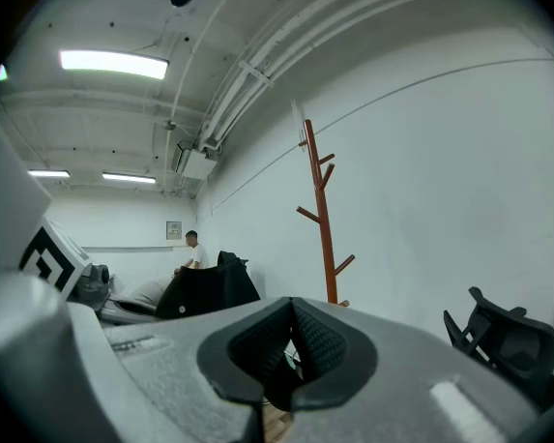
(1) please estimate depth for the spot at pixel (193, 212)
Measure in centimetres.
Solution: Close to 421.3 centimetres.
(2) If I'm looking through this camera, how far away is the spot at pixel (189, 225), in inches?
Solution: Roughly 162.2 inches from the viewpoint.
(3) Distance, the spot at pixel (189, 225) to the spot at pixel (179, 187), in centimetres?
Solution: Looks like 116.8 centimetres.
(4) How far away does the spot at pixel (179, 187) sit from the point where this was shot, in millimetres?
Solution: Close to 3668 millimetres.
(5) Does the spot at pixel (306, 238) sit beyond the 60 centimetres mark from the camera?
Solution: Yes.
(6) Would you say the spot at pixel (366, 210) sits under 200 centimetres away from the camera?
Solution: Yes.
